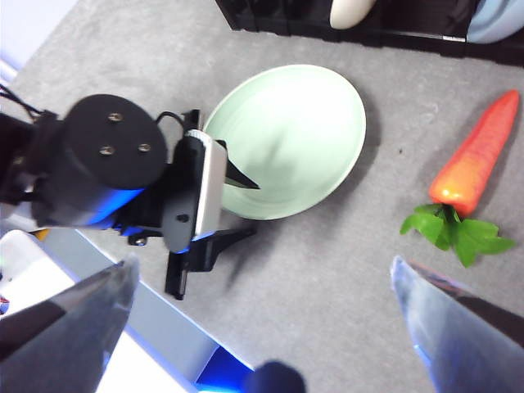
how far should the hand go to the side and up or down to be in front of the rack @ (278, 17)
Reply in plain English. Jog 1.5 cm to the right and 11.5 cm up.
